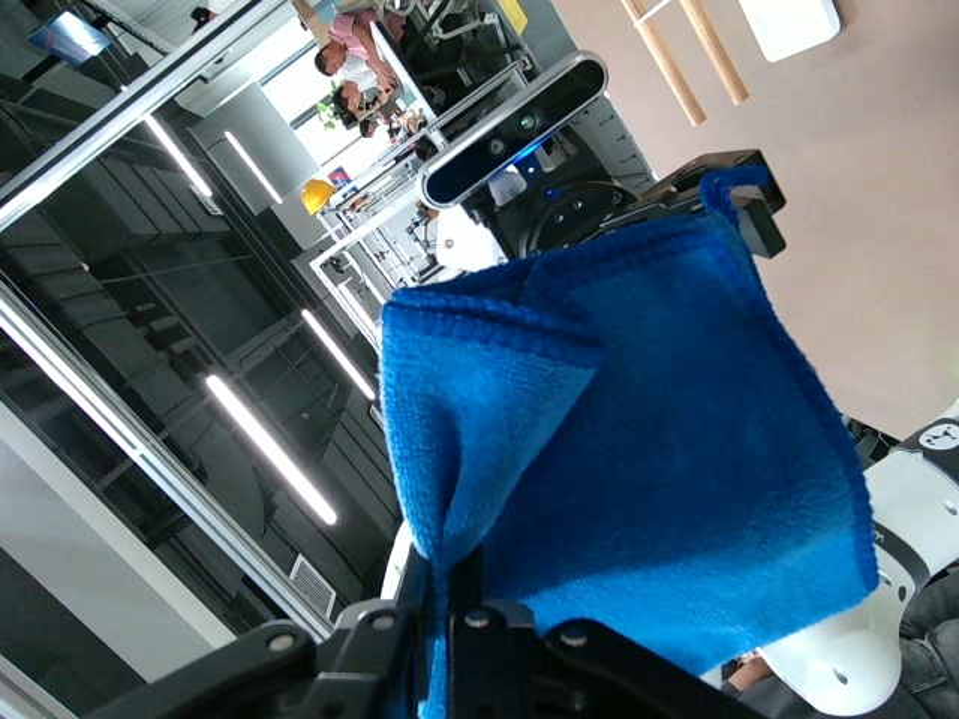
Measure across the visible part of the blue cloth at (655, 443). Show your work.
True size ≈ 11.2 cm
Opposite edges: (413, 530), (819, 385)
Apparent size = √((819 − 413)² + (530 − 385)²) = 431 px
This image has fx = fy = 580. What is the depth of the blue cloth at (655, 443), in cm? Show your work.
Distance = focal length × true size ÷ apparent size = 580 × 11.2 ÷ 431 = 15.1 cm
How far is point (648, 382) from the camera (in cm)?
15.5
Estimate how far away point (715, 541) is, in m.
0.151
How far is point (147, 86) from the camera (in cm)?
89.4
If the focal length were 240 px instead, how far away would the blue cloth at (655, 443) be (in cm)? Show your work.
Distance = focal length × true size ÷ apparent size = 240 × 11.2 ÷ 431 = 6.2 cm
